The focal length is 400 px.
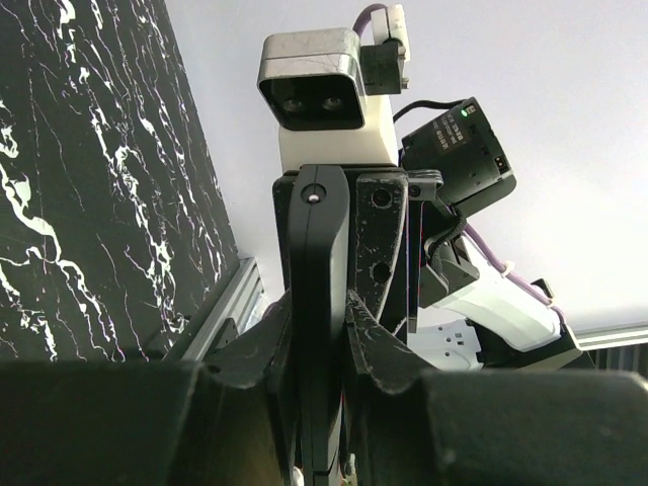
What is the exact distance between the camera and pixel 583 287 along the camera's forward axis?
2.563ft

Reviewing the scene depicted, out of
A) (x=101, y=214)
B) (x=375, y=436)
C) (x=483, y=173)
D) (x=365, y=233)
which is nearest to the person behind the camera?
(x=375, y=436)

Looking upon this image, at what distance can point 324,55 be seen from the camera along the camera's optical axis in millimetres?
153

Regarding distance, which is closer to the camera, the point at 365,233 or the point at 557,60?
the point at 365,233

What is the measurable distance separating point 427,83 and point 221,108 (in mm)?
358

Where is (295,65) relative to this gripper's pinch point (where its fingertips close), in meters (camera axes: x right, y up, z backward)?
(-0.010, 0.091, -0.005)

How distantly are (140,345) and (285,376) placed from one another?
348mm

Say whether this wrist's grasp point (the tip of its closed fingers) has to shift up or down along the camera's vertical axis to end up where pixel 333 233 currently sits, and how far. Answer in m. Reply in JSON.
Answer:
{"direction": "up", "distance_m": 0.022}

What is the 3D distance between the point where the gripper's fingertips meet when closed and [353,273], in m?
0.031

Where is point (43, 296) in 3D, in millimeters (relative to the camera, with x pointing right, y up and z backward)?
(-200, -35, -276)

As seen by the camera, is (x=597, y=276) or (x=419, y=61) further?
(x=597, y=276)

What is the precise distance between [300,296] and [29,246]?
0.898 feet

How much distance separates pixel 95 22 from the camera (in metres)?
0.397

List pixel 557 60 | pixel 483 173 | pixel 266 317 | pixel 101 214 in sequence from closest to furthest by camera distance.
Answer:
pixel 266 317 < pixel 483 173 < pixel 101 214 < pixel 557 60

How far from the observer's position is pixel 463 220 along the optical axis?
0.927 ft

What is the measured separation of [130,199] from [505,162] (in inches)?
13.83

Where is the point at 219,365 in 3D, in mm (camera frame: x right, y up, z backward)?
(-21, -23, -77)

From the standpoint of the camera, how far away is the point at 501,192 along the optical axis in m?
0.264

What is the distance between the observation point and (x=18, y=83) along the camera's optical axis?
0.289m

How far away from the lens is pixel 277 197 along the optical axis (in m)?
0.184

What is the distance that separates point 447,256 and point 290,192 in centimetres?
17.0

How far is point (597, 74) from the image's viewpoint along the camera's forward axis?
645mm

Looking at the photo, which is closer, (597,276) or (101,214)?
(101,214)

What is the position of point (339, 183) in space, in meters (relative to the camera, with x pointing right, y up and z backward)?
(0.003, 0.015, -0.091)

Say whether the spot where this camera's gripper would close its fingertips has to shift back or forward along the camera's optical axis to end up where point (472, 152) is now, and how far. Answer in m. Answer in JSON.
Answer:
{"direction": "forward", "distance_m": 0.087}

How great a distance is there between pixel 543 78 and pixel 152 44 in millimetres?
608

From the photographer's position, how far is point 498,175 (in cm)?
24.4
